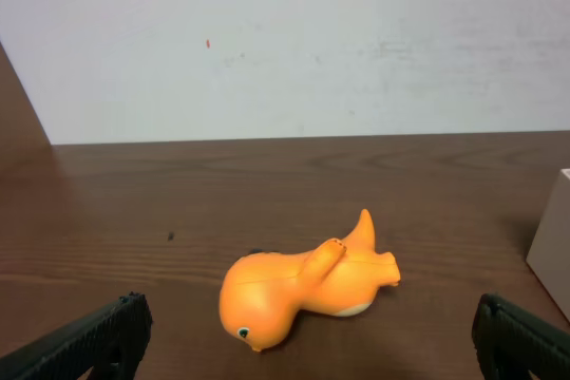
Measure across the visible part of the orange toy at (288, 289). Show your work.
Real size: about 12.8 cm
Edges: (221, 316), (379, 254)
Apparent size = sqrt((379 - 221)^2 + (316 - 254)^2) = 170 px
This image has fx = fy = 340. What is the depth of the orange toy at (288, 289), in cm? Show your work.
Depth = focal length * real size / apparent size = 340 * 12.8 / 170 = 25.6 cm
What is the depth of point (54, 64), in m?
0.575
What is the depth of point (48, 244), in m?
0.396
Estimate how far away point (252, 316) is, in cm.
23.9
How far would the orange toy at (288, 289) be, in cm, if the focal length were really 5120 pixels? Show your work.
Depth = focal length * real size / apparent size = 5120 * 12.8 / 170 = 385.5 cm
